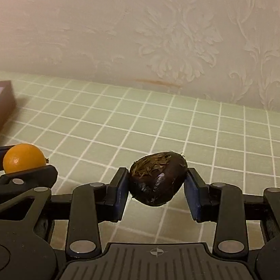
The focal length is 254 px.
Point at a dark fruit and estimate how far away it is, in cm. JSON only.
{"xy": [158, 178], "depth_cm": 12.6}
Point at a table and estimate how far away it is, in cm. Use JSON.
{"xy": [224, 136], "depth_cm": 32.8}
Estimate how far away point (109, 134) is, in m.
0.327
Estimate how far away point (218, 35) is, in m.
0.365
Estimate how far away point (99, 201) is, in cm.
9.5
